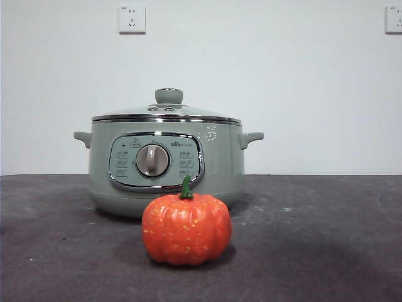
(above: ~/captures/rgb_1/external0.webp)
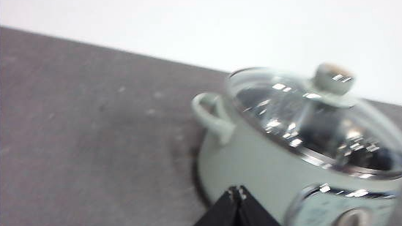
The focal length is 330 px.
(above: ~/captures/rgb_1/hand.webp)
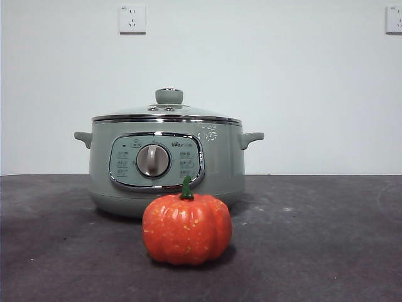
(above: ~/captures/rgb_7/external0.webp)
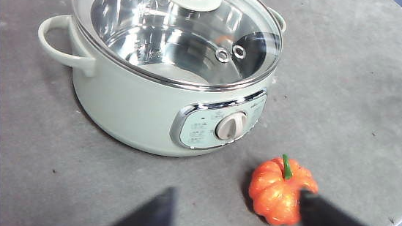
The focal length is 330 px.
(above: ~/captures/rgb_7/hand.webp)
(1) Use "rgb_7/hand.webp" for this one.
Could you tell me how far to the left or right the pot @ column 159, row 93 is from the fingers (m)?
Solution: left by 0.074
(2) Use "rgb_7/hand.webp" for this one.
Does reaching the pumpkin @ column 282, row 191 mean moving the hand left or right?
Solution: right
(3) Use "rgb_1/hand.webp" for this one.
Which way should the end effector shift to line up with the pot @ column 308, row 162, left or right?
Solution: right
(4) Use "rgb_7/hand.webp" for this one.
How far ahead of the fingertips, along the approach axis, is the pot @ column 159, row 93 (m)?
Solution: 0.200
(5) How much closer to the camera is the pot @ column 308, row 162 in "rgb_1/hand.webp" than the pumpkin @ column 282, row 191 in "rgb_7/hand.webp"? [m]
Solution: 0.073
